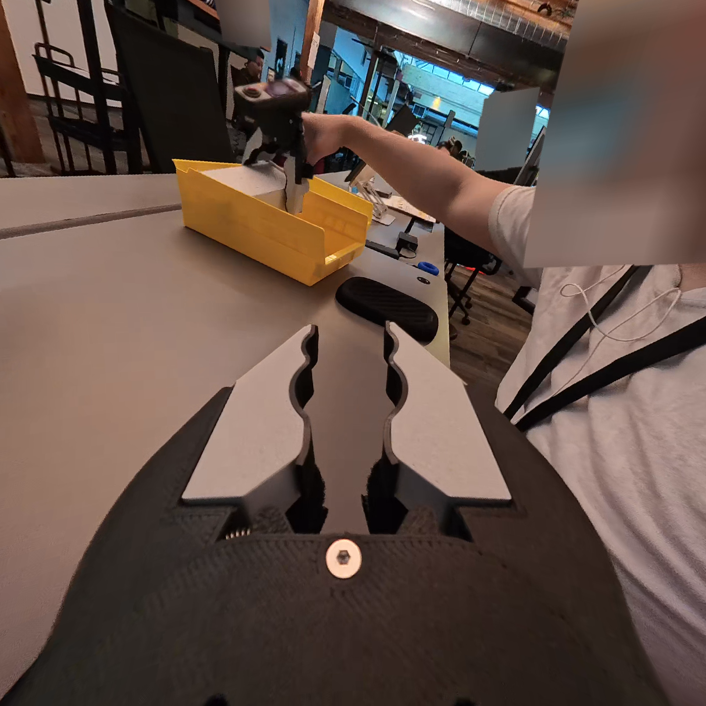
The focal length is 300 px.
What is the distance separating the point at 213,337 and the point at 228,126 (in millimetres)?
4170

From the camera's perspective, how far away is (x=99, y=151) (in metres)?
2.717

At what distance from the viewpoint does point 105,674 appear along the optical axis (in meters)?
0.039

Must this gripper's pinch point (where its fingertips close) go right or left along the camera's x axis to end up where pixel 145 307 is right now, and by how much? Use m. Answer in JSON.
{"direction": "left", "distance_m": 0.237}

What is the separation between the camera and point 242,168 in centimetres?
53.4

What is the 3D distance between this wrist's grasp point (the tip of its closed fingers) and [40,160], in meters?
3.406

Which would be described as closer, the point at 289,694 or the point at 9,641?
the point at 289,694

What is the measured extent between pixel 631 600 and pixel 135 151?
9.438 feet

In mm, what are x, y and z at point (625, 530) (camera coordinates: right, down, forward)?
(200, 130, 217)

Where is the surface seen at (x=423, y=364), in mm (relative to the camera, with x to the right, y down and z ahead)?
(25, 4, 104)

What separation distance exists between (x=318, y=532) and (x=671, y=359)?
0.295 meters

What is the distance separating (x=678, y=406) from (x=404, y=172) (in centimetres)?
48.7

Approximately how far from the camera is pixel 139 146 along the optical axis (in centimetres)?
200.6

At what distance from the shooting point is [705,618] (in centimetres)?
18.0

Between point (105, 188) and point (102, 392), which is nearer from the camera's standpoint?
point (102, 392)

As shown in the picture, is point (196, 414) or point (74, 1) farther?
point (74, 1)

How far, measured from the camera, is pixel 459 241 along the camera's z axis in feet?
6.789

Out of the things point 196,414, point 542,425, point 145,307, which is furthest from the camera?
point 145,307

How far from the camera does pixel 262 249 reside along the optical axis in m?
0.493

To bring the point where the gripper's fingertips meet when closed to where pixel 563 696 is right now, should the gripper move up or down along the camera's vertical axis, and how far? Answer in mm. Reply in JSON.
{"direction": "down", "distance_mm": 58}

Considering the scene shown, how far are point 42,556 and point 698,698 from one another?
0.409m

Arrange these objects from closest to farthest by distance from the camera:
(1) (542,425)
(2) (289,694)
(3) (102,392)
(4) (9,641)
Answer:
(2) (289,694), (4) (9,641), (3) (102,392), (1) (542,425)

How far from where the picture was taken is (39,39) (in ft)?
9.519

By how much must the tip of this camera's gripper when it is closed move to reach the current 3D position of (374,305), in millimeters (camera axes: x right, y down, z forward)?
(36, -63, 332)

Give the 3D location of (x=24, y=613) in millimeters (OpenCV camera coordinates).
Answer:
(-160, 127, 144)

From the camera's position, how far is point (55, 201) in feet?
1.511

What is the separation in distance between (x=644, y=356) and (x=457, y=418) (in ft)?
0.821
